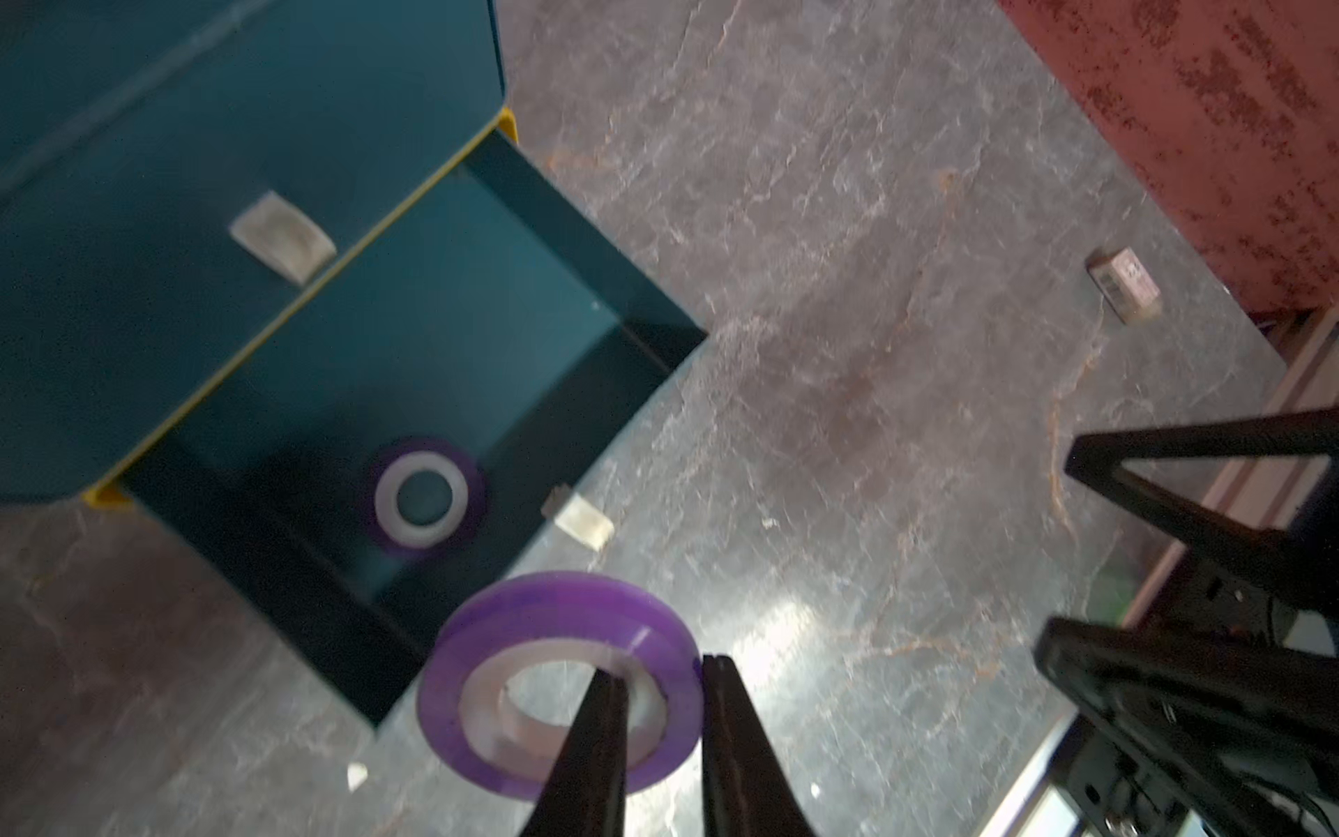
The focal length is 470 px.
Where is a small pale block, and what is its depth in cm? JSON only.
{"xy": [281, 236], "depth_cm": 12.3}
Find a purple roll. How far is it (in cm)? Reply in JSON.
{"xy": [415, 455], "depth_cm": 22.4}
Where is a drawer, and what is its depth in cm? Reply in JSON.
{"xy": [490, 335], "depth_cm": 24.3}
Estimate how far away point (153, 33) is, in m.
0.089
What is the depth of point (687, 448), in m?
0.257
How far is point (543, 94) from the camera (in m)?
0.275
